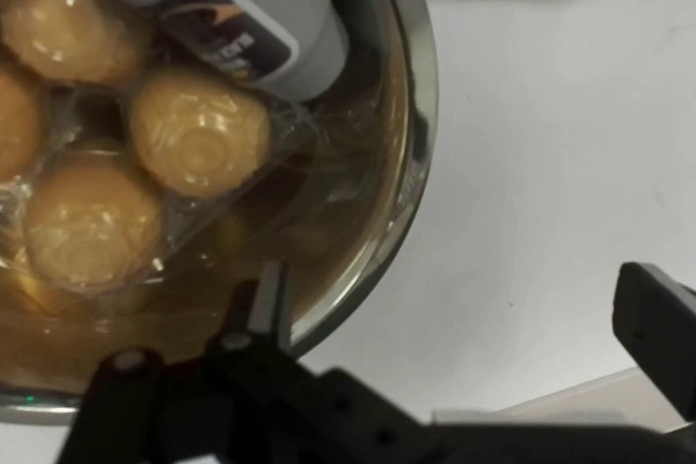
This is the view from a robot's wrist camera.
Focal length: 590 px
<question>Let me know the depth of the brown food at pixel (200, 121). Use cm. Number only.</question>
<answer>15.3</answer>
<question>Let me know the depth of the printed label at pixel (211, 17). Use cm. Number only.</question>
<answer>13.0</answer>
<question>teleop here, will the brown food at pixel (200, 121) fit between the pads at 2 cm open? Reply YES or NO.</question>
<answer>NO</answer>
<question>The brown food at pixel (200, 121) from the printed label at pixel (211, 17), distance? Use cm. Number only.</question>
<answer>3.1</answer>
